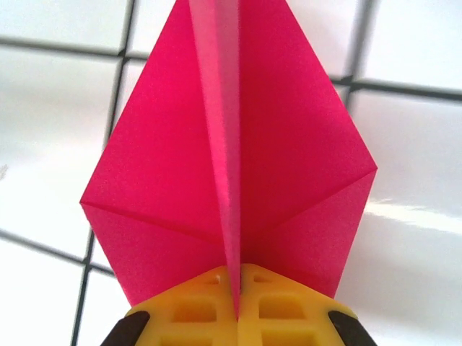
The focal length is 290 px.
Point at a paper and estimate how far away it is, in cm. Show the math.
Position in the image: (270, 129)
Edge pixels: (119, 121), (364, 205)
Size in pixels = √((364 - 119)² + (205 - 121)²) = 259 px
True size ≈ 7.8 cm
Distance = focal length · true size / size in pixels = 290 · 7.8 / 259 = 8.7 cm
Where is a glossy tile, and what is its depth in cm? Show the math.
Position in the image: (55, 97)
Edge pixels: (36, 240), (57, 56)
Size in pixels = √((57 - 36)² + (240 - 56)²) = 185 px
True size ≈ 9.4 cm
Distance = focal length · true size / size in pixels = 290 · 9.4 / 185 = 14.7 cm
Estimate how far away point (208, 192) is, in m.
0.084
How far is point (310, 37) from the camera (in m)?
0.110
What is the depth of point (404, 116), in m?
0.102
